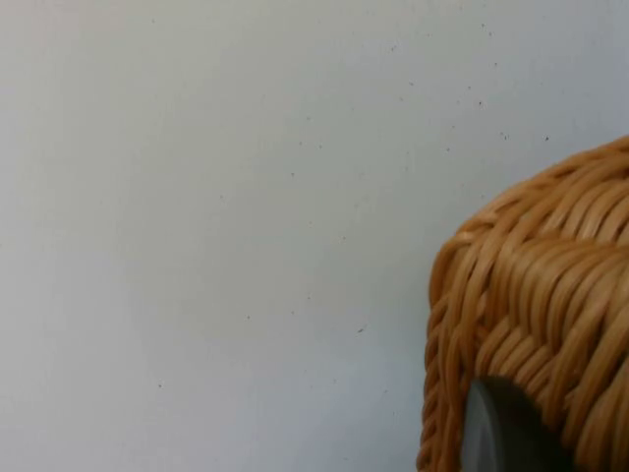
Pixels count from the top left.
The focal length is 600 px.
1. More than 0.43 m between the camera and the white table at pixel column 217, row 217?
no
2. Can you see whether point column 99, row 240 or point column 411, row 316 is farther from the camera?
point column 411, row 316
3. For this image, determine the depth of point column 82, row 117. (in m) Leave out the unit.
0.211
4. Is point column 421, row 173 nearer to the camera than point column 240, row 208, or the other way round?
point column 240, row 208
5. Distance of point column 327, row 317 from camera < 0.16 m?
no
6. Point column 128, row 313 is how far from the camera, in m? Leave out the unit.
0.236
7. Determine the distance from point column 240, row 208 to the white table at pixel column 217, row 217. (in m) Leave out the unit.
0.010
